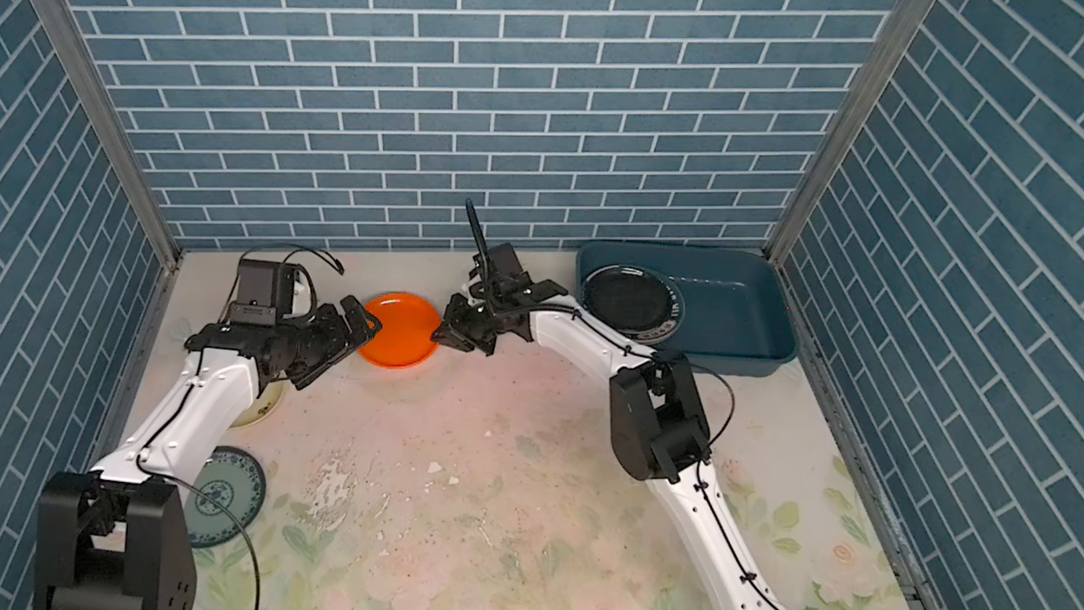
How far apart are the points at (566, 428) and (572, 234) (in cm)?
43.0
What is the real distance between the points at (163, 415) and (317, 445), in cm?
47.6
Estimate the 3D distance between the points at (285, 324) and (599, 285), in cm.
62.0
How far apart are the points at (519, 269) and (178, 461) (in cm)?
56.1
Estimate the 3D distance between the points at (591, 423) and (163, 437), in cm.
68.1
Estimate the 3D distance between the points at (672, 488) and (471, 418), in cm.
38.6
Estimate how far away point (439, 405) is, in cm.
103.5
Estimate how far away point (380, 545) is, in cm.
88.4
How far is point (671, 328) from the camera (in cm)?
108.7
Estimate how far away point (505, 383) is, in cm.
105.4
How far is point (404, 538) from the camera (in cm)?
89.0
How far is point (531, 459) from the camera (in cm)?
96.8
